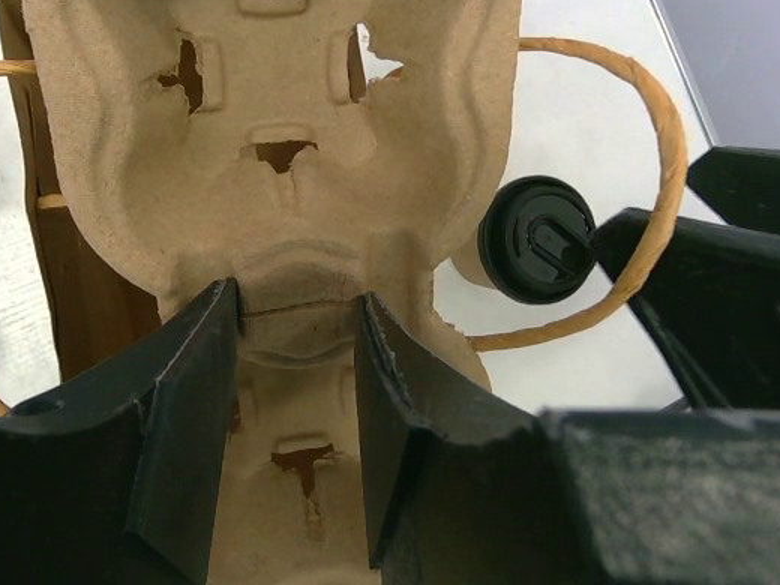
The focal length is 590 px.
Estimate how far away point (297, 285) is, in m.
0.148
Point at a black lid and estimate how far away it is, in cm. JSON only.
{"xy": [536, 228], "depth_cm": 39.9}
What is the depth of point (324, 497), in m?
0.181
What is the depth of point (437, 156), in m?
0.147
